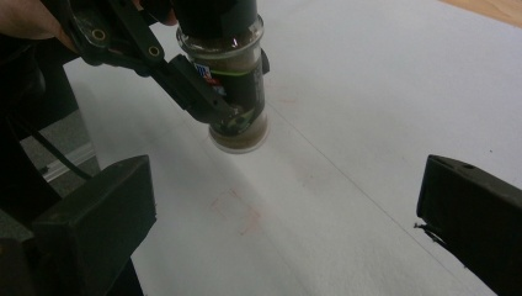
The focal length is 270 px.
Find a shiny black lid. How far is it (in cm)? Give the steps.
Position in the image: (211, 19)
Opposite edges: (179, 19), (255, 19)
Apparent span = 255 − 179 = 76 px
True span ≈ 3.3 cm
Distance = focal length × true span ÷ apparent span = 270 × 3.3 ÷ 76 = 11.7 cm
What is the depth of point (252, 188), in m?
0.26
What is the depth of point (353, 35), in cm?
36.6
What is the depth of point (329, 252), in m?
0.21
